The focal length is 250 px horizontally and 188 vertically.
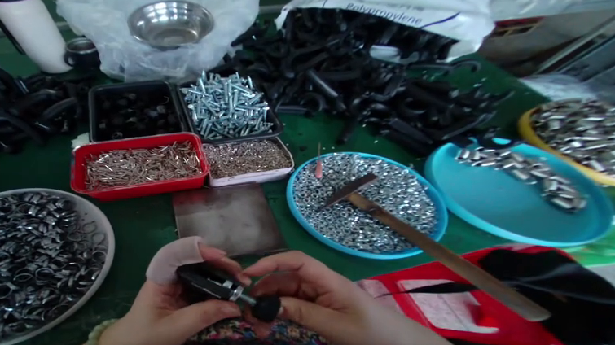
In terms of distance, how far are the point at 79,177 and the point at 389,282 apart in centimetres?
117.8

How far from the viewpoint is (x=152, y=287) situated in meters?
0.144

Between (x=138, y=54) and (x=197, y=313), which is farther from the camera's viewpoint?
(x=138, y=54)

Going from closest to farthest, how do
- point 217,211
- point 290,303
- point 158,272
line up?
point 158,272, point 290,303, point 217,211

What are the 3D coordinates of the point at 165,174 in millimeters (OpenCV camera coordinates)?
(-218, -1, 355)

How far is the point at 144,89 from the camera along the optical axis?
1.603ft

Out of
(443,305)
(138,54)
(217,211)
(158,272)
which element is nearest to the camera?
(158,272)

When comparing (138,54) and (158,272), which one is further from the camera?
(138,54)

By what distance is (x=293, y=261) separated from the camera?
0.595 feet

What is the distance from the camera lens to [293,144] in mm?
529

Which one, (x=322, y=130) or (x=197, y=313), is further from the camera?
(x=322, y=130)

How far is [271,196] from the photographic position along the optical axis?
438 mm

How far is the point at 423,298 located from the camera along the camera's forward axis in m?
1.310

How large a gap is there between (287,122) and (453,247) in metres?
0.410

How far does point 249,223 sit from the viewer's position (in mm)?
370

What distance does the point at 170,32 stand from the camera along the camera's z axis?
0.589 m

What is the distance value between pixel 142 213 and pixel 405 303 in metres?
1.102

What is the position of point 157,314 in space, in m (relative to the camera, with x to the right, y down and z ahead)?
(-0.101, 0.136, 0.140)

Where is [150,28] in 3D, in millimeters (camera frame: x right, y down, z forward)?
(-360, -450, 559)

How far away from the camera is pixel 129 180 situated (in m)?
0.311

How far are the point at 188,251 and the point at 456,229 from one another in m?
0.467

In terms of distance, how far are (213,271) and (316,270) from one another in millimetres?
74

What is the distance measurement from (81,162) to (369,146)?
21.37 inches
